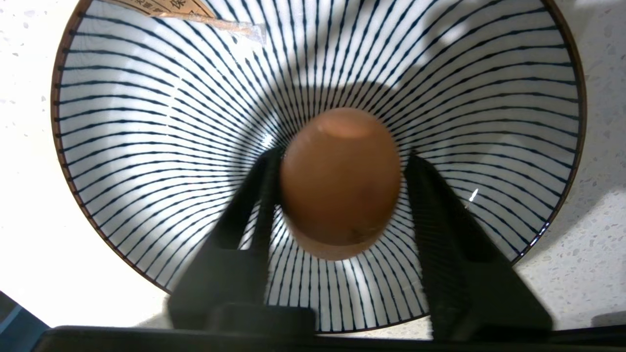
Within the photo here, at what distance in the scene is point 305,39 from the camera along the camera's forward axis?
0.11m

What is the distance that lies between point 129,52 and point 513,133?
5.51 inches

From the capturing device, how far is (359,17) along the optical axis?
0.341ft

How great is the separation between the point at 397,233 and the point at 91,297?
0.694ft

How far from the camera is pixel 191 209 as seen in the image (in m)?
0.15

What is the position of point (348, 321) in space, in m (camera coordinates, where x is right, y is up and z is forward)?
(0.018, -0.078, 0.169)

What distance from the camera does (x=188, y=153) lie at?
0.14 meters

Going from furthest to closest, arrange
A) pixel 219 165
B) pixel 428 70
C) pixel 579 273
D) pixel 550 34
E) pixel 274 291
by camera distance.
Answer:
pixel 579 273
pixel 274 291
pixel 219 165
pixel 428 70
pixel 550 34

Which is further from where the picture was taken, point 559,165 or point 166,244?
point 166,244

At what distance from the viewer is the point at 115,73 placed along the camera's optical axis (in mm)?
109

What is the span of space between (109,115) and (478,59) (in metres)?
0.13

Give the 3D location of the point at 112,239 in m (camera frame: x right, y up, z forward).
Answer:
(-0.088, -0.027, 0.136)

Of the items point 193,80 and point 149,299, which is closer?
point 193,80

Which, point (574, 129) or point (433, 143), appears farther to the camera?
point (433, 143)

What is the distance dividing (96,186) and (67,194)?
59mm

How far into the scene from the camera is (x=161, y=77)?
11.7 centimetres

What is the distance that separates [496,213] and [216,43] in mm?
132

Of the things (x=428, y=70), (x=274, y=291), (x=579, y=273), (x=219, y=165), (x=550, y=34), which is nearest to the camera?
(x=550, y=34)

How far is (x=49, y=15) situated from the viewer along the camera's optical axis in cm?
11.6

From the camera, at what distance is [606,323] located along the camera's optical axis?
0.22 m

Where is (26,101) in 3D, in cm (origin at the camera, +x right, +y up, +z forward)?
(-12.5, 3.2, 13.6)

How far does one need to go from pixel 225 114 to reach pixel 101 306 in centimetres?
18.9

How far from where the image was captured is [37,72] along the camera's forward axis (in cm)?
12.8
